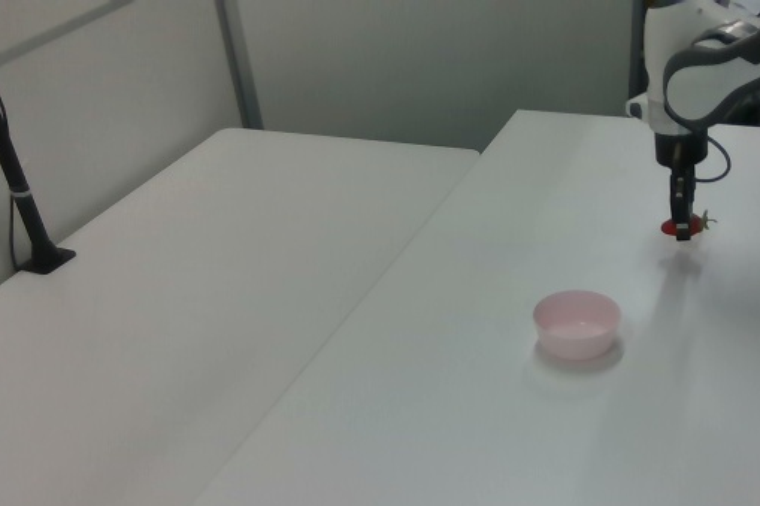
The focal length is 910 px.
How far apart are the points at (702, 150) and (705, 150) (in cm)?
0.9
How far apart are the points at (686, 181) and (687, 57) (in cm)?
23.7
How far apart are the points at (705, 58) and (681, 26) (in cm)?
11.2
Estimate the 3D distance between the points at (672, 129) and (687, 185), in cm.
9.3
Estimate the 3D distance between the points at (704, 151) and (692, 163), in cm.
2.5
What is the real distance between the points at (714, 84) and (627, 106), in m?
0.253
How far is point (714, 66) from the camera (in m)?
1.086
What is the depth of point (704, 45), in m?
1.117
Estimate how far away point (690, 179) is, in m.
1.330
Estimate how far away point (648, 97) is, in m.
1.270
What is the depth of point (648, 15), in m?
1.197
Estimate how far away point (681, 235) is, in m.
1.373
